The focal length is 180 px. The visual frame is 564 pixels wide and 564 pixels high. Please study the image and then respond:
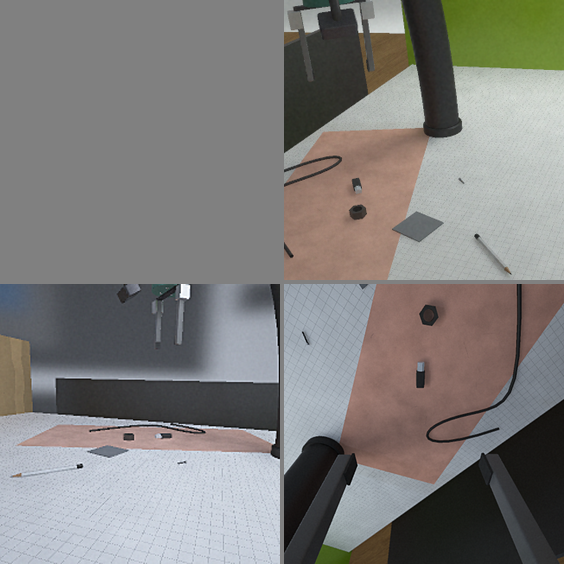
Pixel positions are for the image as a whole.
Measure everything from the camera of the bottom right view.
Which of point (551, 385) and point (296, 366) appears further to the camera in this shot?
point (551, 385)

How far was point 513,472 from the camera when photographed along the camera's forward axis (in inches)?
23.12

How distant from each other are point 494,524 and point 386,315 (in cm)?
60.4

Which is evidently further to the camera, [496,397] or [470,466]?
[470,466]

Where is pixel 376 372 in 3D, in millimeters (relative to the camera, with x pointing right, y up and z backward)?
(-87, 94, -319)

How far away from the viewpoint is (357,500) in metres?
0.52

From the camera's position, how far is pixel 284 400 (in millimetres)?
339

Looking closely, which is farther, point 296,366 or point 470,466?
point 470,466

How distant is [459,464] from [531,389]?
23.3 cm

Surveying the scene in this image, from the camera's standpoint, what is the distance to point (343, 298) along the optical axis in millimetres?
257

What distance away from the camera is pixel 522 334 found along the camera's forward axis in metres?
0.30

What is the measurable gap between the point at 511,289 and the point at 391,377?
22.9cm

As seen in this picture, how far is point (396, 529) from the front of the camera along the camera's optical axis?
0.88 m

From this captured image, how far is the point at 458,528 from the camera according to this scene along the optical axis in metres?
0.62

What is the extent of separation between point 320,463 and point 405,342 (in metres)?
0.28

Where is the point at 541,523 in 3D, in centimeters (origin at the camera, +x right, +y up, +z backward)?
(29.4, -24.9, -45.3)

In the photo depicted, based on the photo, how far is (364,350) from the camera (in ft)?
0.98
